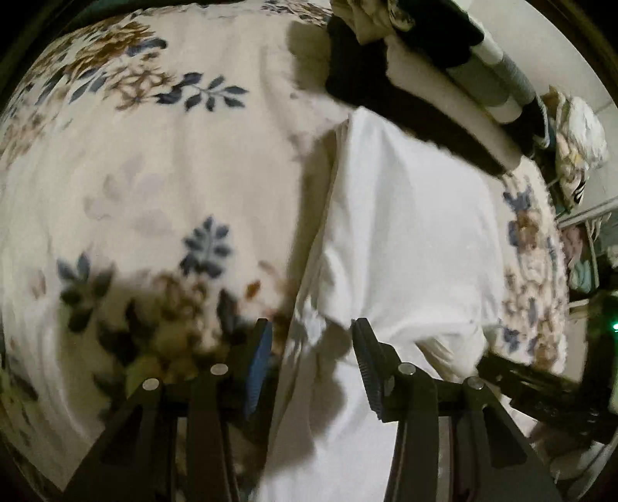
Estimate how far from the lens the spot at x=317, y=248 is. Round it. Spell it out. fourteen centimetres
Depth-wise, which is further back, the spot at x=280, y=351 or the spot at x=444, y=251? the spot at x=444, y=251
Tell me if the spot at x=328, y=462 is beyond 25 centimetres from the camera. no
